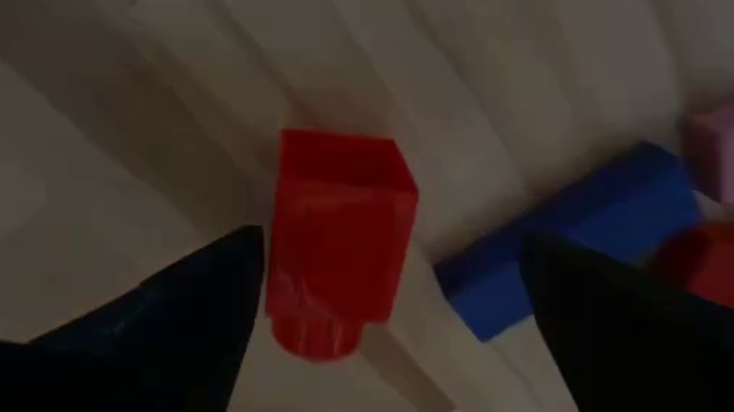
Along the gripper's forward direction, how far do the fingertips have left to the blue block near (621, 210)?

Close to 2.7cm.

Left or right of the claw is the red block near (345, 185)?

Left, as far as I can tell.

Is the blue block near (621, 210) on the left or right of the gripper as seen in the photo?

The answer is right.

